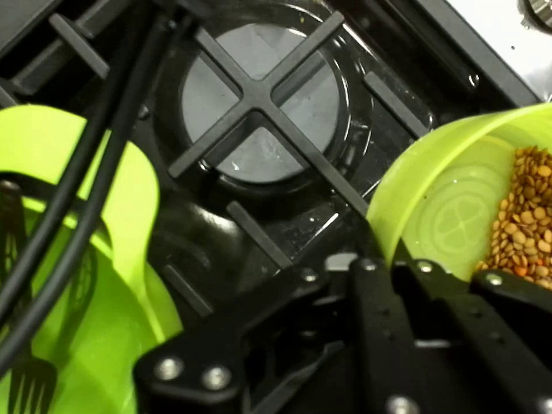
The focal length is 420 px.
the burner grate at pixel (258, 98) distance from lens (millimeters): 267
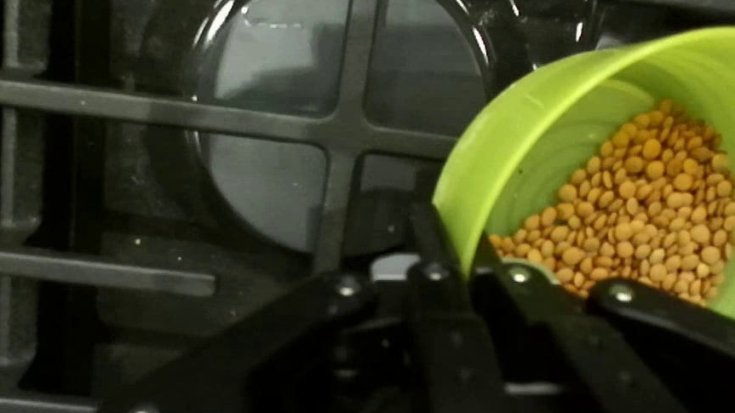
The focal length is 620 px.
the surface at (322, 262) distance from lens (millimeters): 220
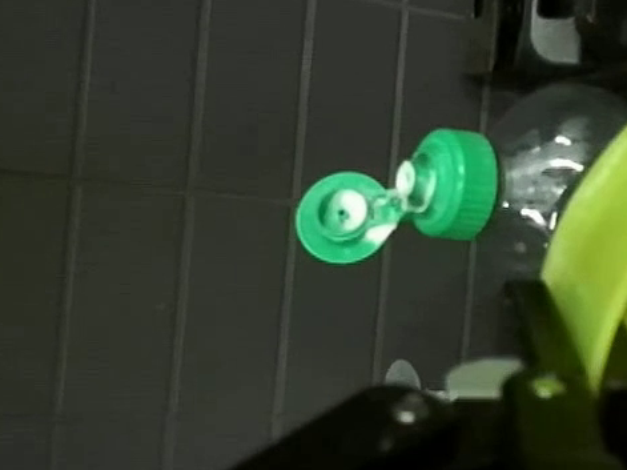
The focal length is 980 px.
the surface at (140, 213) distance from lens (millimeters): 438
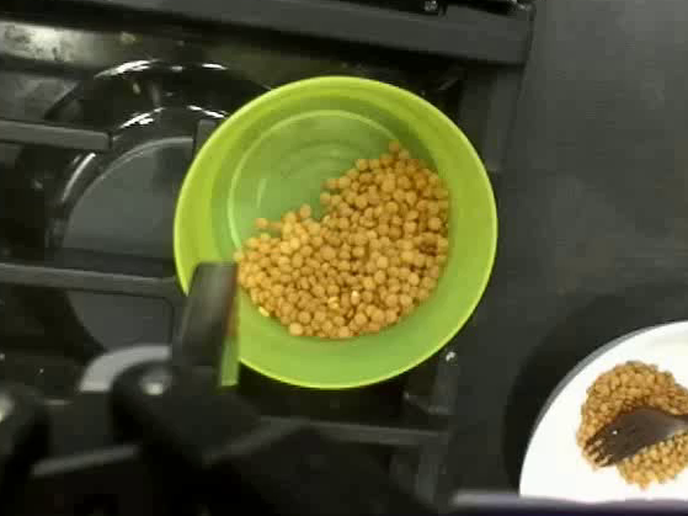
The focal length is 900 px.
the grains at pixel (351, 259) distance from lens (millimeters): 363
